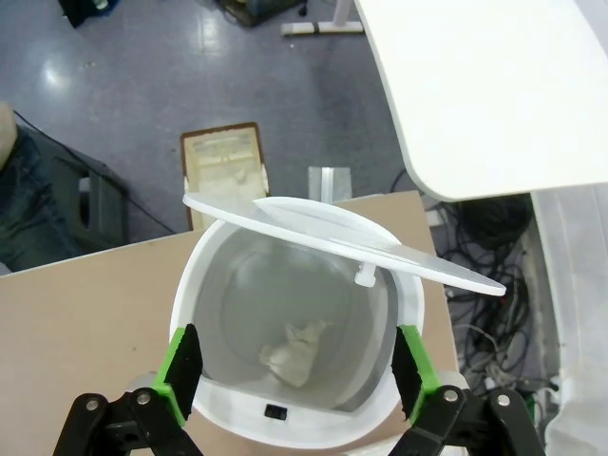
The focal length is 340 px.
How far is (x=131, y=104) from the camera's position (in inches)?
47.86

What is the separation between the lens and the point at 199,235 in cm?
30.4

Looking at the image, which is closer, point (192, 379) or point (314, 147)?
point (192, 379)

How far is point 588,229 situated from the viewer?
3.174 ft

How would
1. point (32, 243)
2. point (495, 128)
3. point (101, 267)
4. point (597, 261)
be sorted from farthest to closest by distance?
point (597, 261)
point (32, 243)
point (495, 128)
point (101, 267)

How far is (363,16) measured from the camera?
379 mm

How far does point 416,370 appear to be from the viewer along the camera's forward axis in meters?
0.103

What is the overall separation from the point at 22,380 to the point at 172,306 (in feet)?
0.696

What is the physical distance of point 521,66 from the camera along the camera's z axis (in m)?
0.395

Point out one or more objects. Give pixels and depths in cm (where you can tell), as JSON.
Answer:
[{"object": "white bin", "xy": [196, 285], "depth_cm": 17.3}, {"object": "crumpled white paper", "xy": [294, 351]}]

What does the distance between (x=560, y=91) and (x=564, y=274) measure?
1036 millimetres

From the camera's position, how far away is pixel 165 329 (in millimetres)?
289

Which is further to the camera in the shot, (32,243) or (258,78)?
(258,78)

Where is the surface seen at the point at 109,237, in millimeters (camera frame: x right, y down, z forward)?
(-594, 5, 938)

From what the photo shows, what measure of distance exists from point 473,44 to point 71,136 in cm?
143.1

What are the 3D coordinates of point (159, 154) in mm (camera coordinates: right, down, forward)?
(-548, -307, 1197)

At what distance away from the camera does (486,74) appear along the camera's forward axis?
381 millimetres

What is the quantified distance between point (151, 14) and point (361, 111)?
1.107m
